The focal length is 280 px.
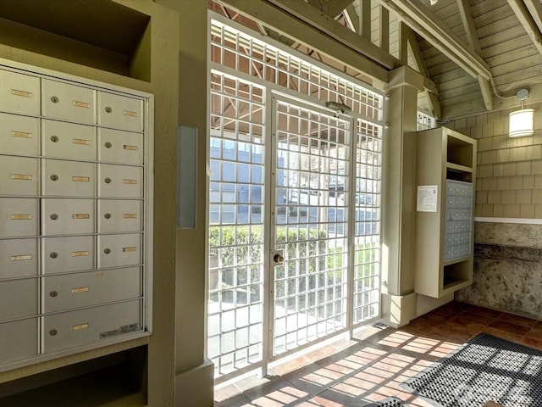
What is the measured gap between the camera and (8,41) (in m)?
1.21

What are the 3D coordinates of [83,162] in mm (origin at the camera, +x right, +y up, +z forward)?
(-701, 154, 1055)

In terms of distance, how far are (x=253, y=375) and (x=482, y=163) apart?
3.72 m

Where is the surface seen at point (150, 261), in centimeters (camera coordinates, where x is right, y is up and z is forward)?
(-51, -24, 119)

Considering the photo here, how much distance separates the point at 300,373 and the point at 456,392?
1.09 metres

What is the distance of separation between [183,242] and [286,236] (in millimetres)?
952

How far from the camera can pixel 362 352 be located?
255cm

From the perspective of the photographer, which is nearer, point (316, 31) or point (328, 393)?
point (328, 393)

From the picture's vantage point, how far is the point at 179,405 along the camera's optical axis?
64.1 inches

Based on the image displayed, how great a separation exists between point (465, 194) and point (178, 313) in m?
3.42

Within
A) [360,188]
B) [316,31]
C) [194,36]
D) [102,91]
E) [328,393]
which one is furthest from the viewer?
[360,188]

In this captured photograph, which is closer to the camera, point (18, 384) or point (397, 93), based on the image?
point (18, 384)

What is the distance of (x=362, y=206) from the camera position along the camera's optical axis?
9.63ft

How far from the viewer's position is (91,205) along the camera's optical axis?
1073 mm

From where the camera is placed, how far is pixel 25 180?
3.17 ft

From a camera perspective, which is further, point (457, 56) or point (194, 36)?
point (457, 56)

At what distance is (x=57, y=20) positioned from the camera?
4.04 feet

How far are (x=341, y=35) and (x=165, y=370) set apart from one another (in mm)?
2772

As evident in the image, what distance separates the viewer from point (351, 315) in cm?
280

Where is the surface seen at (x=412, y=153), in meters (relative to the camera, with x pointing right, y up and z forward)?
(1.57, 0.56, 3.12)

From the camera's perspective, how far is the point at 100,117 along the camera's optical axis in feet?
3.56

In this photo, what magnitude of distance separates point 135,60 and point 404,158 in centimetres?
267

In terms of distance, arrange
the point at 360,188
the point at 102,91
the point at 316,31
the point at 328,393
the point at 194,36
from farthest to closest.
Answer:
the point at 360,188 > the point at 316,31 > the point at 328,393 > the point at 194,36 > the point at 102,91
